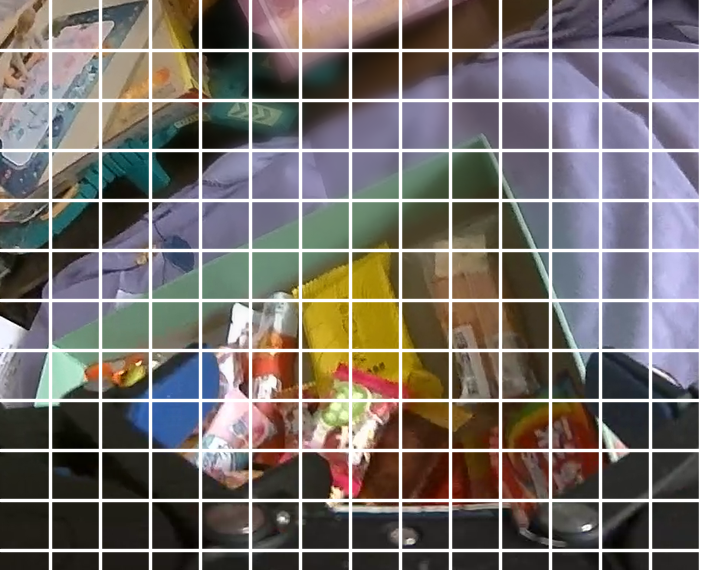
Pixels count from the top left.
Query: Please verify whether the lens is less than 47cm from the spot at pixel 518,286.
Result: Yes.
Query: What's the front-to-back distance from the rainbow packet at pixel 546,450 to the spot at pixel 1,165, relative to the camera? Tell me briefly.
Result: Close to 33.0cm.
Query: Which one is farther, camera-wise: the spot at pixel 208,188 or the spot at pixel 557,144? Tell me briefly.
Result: Looks like the spot at pixel 208,188.
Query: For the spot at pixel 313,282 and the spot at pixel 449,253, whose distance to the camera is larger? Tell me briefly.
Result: I think the spot at pixel 313,282.
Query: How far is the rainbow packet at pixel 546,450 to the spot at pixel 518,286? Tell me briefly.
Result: Looks like 9.1cm.
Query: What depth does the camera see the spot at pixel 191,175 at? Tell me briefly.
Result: Looks like 55.9cm.
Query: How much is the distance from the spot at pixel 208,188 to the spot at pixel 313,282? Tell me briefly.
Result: About 19.4cm apart.
